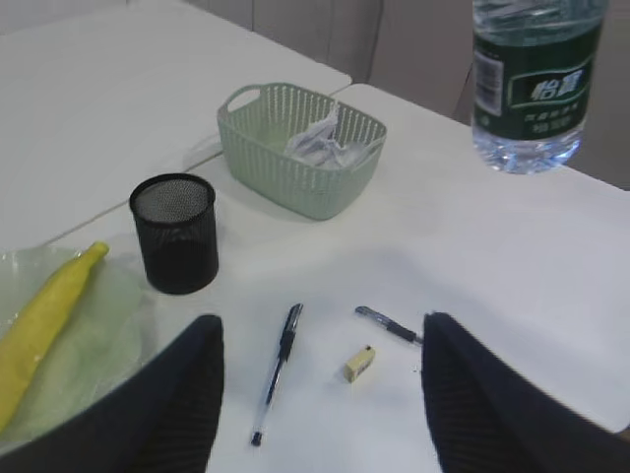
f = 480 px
Q1. Seen from the camera, to align the gripper with the yellow banana, should I move the yellow banana right or left?
A1. right

Q2. Consider two statements: the yellow banana is to the right of the bottle seen at column 535, row 44, and the yellow banana is to the left of the bottle seen at column 535, row 44. Which statement fails, the first claim or the second claim?
A2. the first claim

Q3. Suppose a depth sensor's output is colored so far things are bright and near things are dark. Which of the bottle seen at column 535, row 44 or the yellow banana shows up brighter?
A3. the yellow banana

Q4. Which would a lidar pulse from the camera bounce back from sooner: the bottle seen at column 535, row 44 or the yellow banana?
A4. the bottle

Q5. Pushed sideways the long way to the frame's border, which border does the bottle seen at column 535, row 44 hit, left or right?
A5. left

